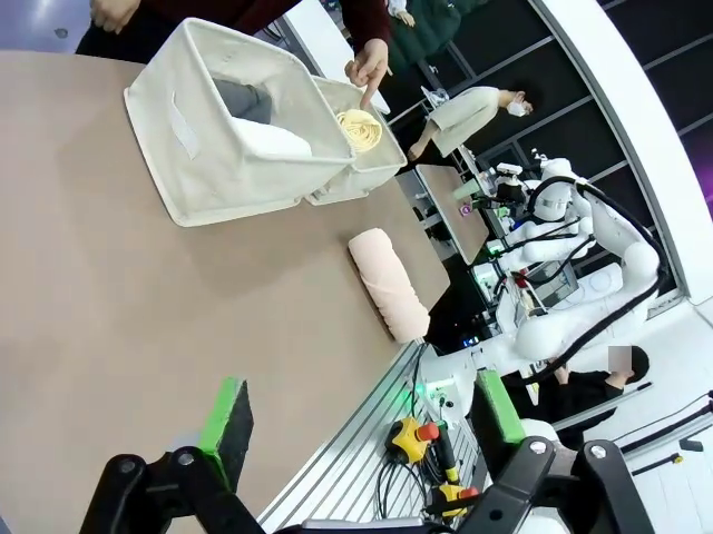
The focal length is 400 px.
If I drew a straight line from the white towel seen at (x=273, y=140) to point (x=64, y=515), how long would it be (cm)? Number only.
51.1

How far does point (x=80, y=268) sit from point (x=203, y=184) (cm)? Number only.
16.4

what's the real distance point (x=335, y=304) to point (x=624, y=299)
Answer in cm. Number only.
72.0

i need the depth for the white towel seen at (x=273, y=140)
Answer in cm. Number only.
54.3

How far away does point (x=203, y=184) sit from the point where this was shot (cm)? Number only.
41.5

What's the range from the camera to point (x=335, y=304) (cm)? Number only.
64.0

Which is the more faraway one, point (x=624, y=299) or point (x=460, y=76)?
point (x=460, y=76)

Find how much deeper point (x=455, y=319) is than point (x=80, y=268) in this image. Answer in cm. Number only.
184.2

